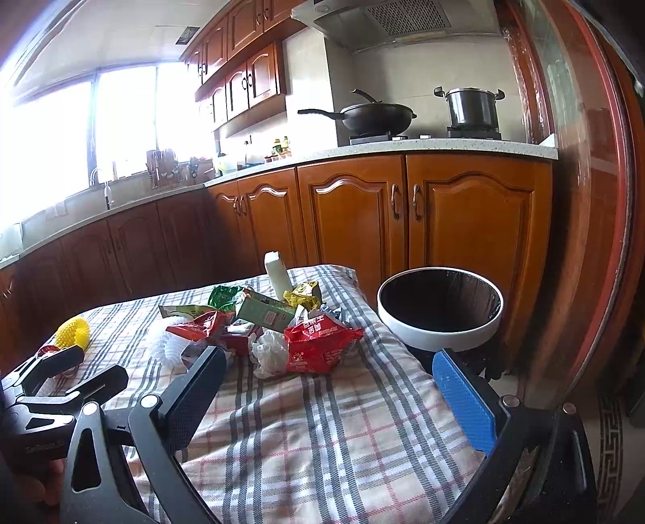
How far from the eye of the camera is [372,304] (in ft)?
3.159

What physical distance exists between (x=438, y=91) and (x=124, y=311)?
122.4 cm

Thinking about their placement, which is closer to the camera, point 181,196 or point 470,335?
point 470,335

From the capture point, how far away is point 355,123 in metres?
0.883

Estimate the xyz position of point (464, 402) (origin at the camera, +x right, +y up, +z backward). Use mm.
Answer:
(50, -46, -72)

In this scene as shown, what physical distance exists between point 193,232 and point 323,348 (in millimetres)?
1558

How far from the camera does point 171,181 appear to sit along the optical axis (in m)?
1.542

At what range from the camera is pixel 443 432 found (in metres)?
0.169

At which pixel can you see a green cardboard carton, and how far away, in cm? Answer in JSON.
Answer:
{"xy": [262, 315], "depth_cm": 32.2}

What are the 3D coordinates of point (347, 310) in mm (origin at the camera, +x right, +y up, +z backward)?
(29, -52, -374)

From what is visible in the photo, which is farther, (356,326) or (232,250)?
(232,250)

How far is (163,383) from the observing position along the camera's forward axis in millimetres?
259

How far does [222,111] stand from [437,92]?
1.574m

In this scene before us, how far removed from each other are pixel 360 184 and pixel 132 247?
1353 millimetres

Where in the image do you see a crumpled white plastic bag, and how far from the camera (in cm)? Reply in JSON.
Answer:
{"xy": [270, 355], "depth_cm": 25.6}

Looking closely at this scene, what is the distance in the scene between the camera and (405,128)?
0.896m

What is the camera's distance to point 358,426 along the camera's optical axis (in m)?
0.197

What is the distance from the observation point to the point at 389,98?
106.3 cm
